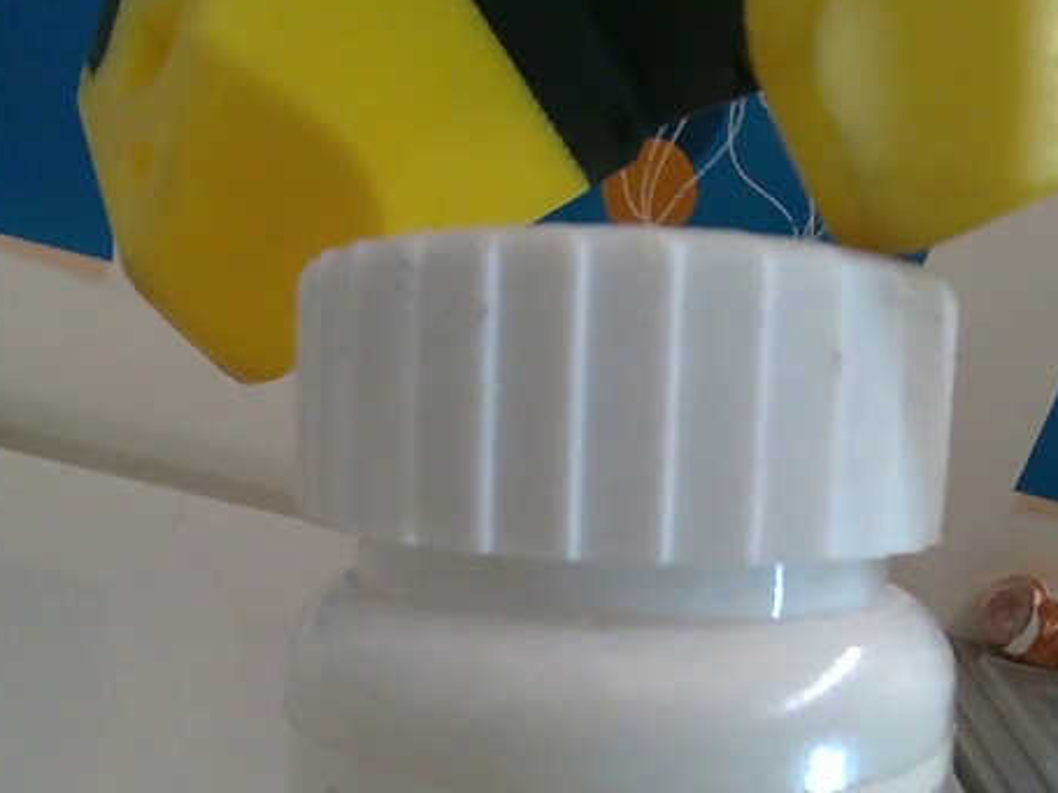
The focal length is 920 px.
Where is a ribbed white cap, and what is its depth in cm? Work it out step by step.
Position in the image: (645, 394)
Endpoints: (620, 558), (630, 228)
Span in pixels = √((630 - 620)² + (558 - 228)²) = 330 px
Actual span ≈ 1.5 cm
Distance = focal length × actual span / span in pixels = 920 × 1.5 / 330 = 4.2 cm
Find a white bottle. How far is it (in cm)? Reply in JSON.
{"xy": [619, 701], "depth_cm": 4.5}
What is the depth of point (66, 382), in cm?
64.0
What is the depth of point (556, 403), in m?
0.043
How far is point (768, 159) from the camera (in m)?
0.580
